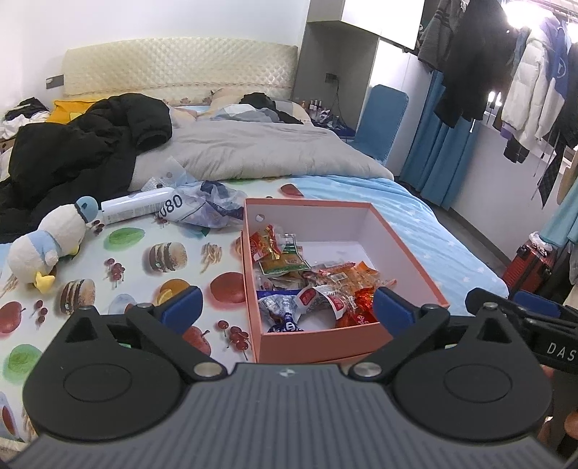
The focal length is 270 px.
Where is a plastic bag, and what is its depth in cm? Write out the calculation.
Position in the image: (207, 204)
Edges: (199, 226), (207, 181)
Span in the image = sqrt((207 - 199)**2 + (226 - 181)**2) = 46 px
True span ~ 10.8 cm
Depth = focal length * true span / span in the image = 270 * 10.8 / 46 = 63.4 cm
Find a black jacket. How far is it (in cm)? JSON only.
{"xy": [73, 175], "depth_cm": 57.2}
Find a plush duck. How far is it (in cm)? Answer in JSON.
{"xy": [71, 222], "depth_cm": 44.0}
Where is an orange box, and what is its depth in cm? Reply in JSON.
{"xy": [332, 230], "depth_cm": 65.9}
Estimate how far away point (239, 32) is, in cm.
163.5
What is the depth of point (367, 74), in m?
1.751
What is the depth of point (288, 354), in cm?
33.4
